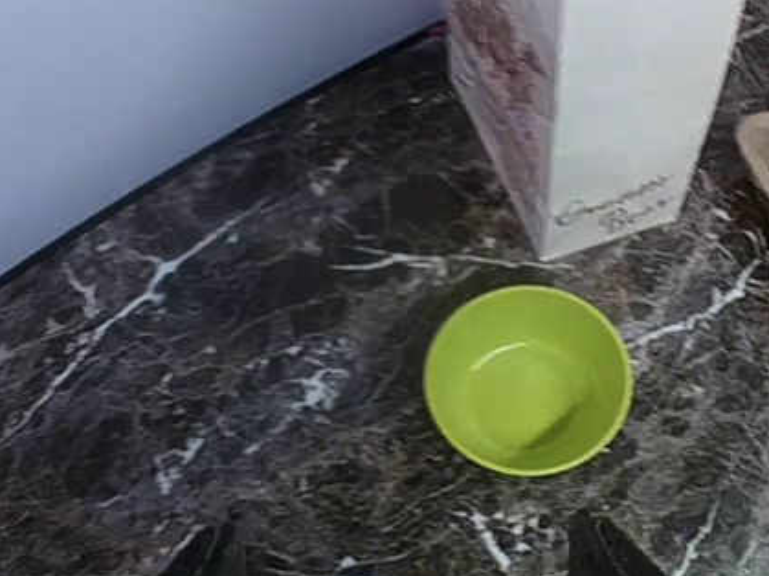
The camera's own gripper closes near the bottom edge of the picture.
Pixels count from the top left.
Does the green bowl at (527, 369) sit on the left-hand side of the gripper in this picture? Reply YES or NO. NO
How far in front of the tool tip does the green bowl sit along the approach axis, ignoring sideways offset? 239 millimeters
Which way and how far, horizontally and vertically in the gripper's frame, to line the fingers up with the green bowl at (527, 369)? 78 millimeters to the right, 146 millimeters down
